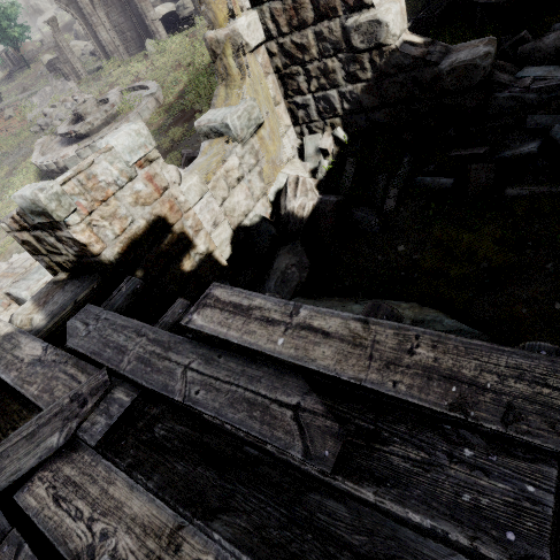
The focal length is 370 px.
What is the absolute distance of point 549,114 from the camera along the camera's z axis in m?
4.79

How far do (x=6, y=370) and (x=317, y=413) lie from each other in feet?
8.49

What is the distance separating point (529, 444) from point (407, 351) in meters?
0.56

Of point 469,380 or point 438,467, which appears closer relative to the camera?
point 438,467

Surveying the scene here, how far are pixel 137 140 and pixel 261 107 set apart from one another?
290 cm

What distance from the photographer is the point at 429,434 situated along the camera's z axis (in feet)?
4.83

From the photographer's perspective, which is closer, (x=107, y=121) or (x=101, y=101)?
(x=107, y=121)

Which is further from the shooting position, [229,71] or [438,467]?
[229,71]

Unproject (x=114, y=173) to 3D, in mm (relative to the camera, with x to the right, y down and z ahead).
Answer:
(-1620, -1049, 3605)

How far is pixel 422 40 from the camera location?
553cm

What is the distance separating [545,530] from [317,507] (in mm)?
744

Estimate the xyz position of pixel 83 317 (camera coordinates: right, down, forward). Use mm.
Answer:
(-1609, 309, 3035)

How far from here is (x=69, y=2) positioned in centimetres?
2374

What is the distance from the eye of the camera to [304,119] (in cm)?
666

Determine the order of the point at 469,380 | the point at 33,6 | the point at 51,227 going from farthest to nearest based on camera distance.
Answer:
the point at 33,6 → the point at 51,227 → the point at 469,380

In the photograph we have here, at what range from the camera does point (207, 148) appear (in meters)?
5.73

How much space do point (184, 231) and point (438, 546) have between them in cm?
385

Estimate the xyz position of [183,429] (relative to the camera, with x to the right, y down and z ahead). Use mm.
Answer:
(-502, 776, 1931)

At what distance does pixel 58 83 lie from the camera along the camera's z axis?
89.0ft

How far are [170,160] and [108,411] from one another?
1006cm

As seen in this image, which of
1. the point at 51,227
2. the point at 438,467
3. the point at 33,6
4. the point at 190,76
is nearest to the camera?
the point at 438,467

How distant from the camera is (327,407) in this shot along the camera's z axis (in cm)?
172

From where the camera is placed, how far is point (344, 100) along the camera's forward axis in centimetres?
612
